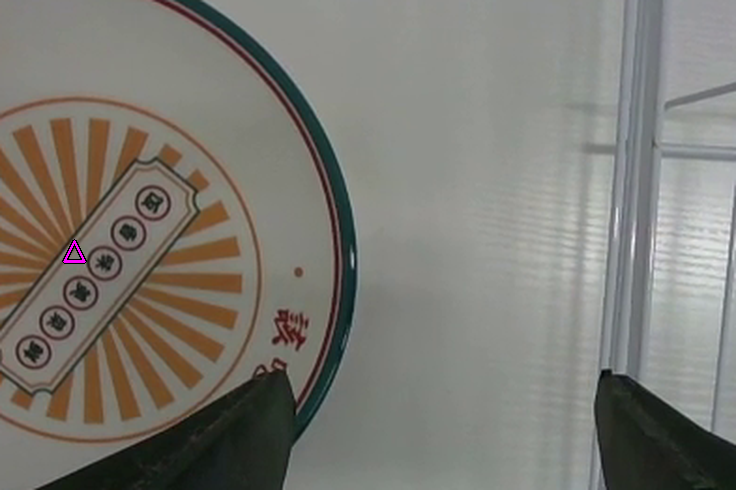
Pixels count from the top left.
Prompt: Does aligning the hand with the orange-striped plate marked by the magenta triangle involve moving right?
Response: No.

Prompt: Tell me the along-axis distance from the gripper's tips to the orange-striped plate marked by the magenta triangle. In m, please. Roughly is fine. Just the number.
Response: 0.10

